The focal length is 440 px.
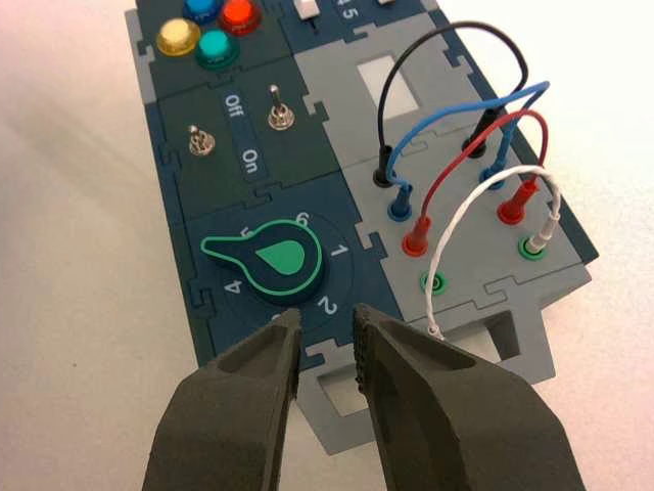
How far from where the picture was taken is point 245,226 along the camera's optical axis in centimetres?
24.9

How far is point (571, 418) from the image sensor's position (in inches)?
11.02

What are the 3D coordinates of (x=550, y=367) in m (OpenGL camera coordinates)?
(0.109, -0.060, -0.217)

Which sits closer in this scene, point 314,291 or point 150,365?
point 314,291

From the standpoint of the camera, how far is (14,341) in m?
0.32

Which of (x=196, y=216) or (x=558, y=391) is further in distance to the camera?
(x=558, y=391)

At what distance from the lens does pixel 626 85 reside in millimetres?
367

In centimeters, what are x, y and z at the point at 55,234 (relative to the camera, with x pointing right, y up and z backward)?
(-23.0, 0.9, -35.4)

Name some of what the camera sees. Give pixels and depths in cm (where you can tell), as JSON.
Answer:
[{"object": "blue lead", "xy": [466, 107], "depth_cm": 16.6}, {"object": "red wire", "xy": [483, 134]}, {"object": "white lead", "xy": [473, 193]}, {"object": "green knob", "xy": [276, 259], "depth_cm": 21.8}, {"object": "handle", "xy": [435, 329]}, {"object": "black lead", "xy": [466, 25]}]

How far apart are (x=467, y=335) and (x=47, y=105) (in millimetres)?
432

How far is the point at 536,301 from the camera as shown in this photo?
0.23 m

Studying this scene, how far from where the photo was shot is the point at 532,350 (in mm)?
219

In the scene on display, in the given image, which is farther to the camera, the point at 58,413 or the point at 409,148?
the point at 58,413

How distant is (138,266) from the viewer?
33.7cm

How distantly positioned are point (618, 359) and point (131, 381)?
0.33 metres

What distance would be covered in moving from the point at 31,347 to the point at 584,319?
40.3cm

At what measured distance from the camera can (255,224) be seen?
0.815 ft

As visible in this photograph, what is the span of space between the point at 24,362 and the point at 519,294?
1.137 ft
